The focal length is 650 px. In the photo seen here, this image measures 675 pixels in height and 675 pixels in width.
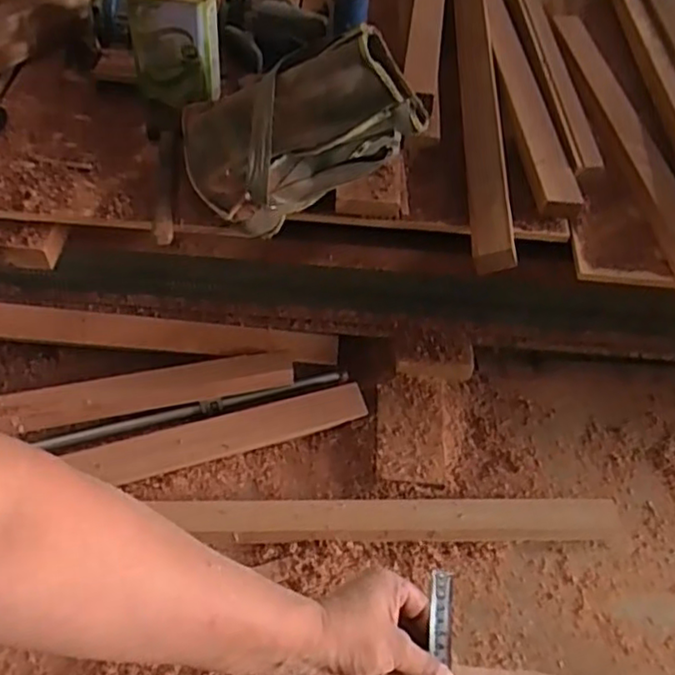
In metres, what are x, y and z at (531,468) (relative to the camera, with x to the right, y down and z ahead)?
(0.457, 0.310, 1.530)

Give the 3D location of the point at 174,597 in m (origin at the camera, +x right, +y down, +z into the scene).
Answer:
(-0.093, 0.148, 0.369)

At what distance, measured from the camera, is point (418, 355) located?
1.598 metres

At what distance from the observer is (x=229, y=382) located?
5.069ft

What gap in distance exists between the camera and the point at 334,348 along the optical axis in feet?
5.346

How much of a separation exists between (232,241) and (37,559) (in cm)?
114.3

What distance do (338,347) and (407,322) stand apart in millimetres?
182

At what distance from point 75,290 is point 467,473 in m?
1.042

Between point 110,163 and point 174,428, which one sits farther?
point 174,428

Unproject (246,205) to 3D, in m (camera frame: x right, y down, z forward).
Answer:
(-0.167, -0.241, 1.209)

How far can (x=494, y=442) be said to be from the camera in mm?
1573

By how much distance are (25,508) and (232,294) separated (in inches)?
52.68

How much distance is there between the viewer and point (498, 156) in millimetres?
1385

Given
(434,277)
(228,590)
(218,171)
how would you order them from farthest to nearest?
(434,277)
(218,171)
(228,590)

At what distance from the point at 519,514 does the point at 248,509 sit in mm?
582

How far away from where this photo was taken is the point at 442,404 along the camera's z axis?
5.211 ft

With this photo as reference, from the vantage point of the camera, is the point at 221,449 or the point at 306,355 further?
the point at 306,355

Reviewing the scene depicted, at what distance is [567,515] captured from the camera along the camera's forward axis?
139.5 cm

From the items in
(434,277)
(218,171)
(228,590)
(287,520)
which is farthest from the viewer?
(434,277)

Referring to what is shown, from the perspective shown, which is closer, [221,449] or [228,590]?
[228,590]

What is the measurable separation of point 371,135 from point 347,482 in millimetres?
748

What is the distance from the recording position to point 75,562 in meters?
0.329

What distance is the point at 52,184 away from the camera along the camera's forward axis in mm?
1271
